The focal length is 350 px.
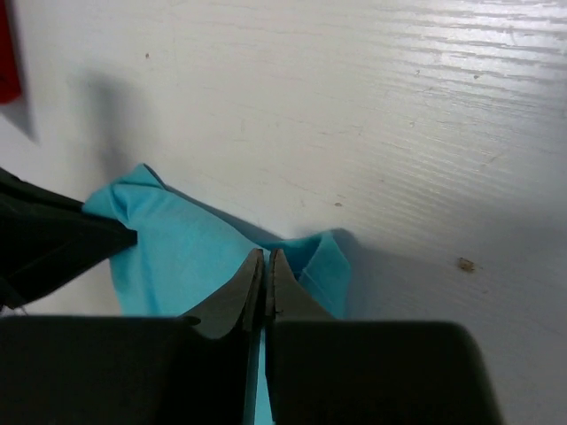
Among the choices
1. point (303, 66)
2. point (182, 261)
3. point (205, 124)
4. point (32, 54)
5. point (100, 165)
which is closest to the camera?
point (303, 66)

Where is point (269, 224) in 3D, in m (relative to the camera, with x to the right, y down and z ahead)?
(-0.007, 0.003, 0.183)

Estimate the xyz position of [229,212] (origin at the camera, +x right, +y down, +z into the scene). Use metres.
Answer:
(-0.032, -0.003, 0.201)

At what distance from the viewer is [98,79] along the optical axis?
255 mm

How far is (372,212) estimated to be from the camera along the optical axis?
0.143m

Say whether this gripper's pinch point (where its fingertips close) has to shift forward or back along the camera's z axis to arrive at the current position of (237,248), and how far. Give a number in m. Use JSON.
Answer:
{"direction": "forward", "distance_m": 0.038}

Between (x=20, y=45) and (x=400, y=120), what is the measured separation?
38.3 cm

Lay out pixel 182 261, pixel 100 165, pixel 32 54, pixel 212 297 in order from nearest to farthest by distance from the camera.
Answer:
pixel 212 297, pixel 182 261, pixel 100 165, pixel 32 54

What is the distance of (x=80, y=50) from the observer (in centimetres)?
26.1

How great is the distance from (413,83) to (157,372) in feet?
0.395

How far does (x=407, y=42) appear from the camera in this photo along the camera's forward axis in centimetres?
11.6

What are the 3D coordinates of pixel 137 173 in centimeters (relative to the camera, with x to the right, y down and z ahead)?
(-10.4, -3.1, 24.6)

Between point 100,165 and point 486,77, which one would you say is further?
point 100,165

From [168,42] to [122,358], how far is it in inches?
8.02

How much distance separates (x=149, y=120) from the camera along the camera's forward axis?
0.228 meters

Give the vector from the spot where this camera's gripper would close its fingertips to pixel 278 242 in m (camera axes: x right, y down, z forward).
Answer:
(0.004, -0.004, 0.029)

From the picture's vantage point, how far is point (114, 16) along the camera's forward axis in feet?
0.723

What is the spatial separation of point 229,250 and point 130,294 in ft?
0.358

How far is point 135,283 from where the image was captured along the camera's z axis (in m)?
0.246

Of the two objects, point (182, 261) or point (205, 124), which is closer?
point (205, 124)

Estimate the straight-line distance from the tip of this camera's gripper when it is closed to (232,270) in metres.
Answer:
0.046

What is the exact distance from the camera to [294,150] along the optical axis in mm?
159

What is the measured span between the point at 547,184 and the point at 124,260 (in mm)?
247

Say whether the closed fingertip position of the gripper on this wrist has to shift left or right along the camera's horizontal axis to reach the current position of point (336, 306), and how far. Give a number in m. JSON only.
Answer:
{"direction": "right", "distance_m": 0.030}

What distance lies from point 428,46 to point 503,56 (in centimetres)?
2.3

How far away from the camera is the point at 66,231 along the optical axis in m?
0.221

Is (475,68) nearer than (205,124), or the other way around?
(475,68)
